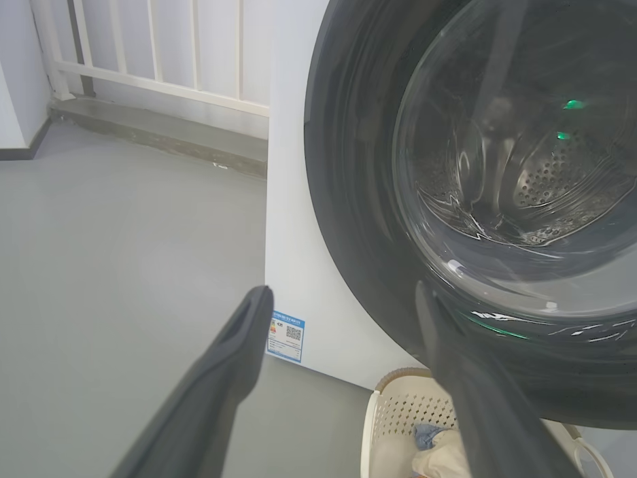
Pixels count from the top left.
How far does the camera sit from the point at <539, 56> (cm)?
30.9 cm

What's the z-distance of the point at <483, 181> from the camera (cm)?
39.5 cm

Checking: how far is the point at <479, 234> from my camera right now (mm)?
419 mm

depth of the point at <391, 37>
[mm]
310 mm

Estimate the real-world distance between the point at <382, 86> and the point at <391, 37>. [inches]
1.7 in

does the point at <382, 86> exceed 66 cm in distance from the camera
no

